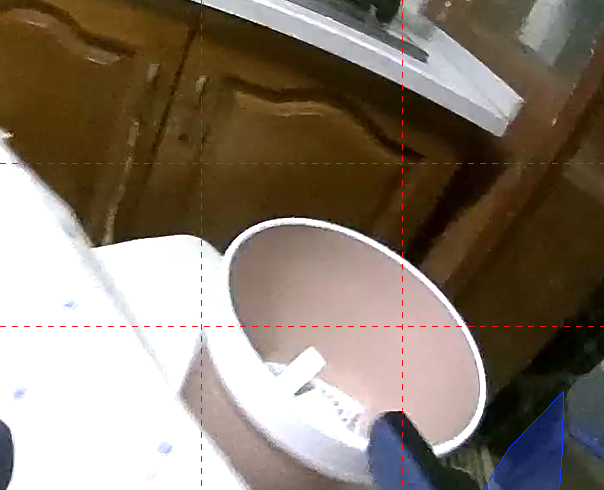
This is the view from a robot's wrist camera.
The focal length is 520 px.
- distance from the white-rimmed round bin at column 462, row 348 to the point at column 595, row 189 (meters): 0.472
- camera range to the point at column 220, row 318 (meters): 0.289
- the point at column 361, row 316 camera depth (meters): 0.445
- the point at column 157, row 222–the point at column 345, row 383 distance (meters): 0.502
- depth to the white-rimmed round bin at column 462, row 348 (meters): 0.380
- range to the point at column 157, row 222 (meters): 0.844
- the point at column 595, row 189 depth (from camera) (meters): 0.684
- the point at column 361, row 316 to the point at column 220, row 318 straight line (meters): 0.186
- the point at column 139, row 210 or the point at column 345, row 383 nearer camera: point at column 345, row 383
